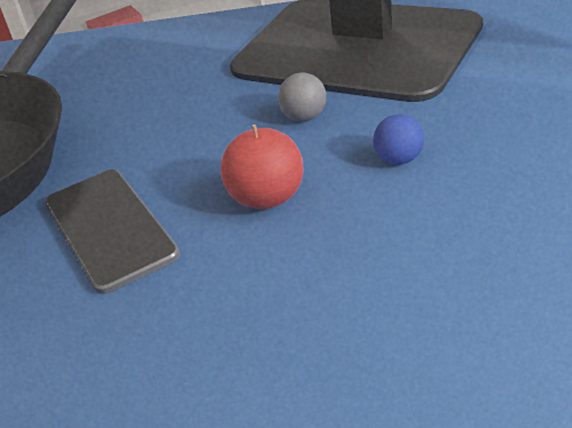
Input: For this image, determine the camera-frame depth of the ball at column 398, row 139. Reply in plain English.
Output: About 0.591 m.
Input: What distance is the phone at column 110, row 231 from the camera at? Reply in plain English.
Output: About 0.585 m.
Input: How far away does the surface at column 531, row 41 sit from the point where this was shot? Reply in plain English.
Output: Close to 0.743 m.
